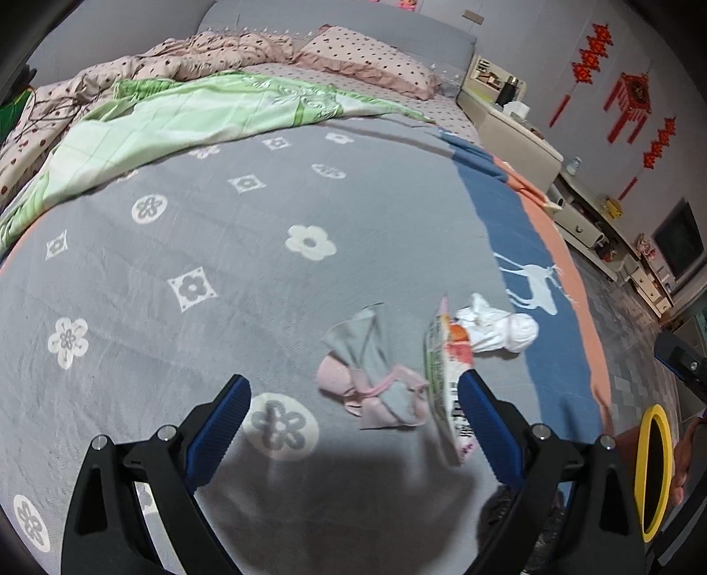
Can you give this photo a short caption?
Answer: A robot gripper reaches over a patterned bed with a few small items lying on it.
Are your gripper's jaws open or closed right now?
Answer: Open
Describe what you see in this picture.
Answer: A bedroom with a large bed covered in a grey, floral-patterned sheet, a few small items near your gripper, rumpled bedding and a spotted pillow at the far end, and red hanging decorations on the wall.
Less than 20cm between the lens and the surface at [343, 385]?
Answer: Yep
